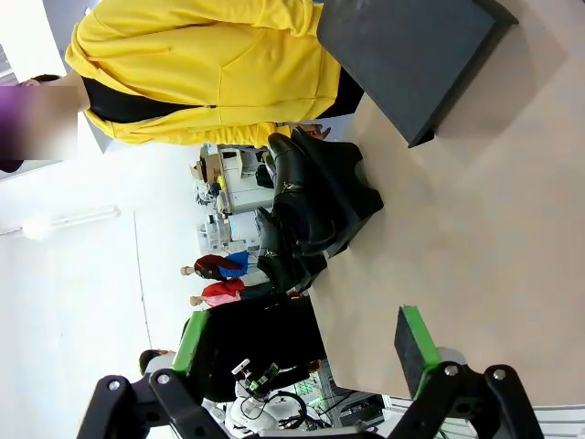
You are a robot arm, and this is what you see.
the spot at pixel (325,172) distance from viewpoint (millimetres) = 635
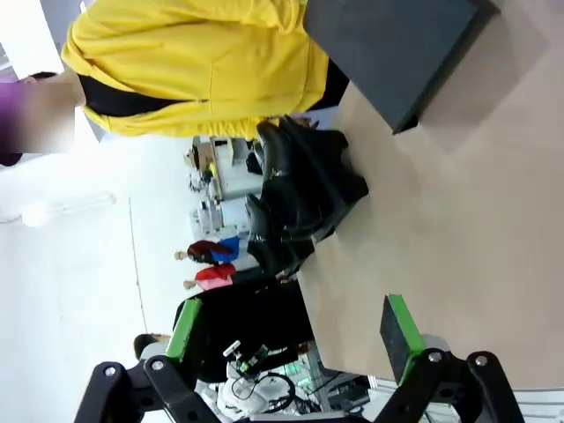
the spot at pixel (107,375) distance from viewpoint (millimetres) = 78
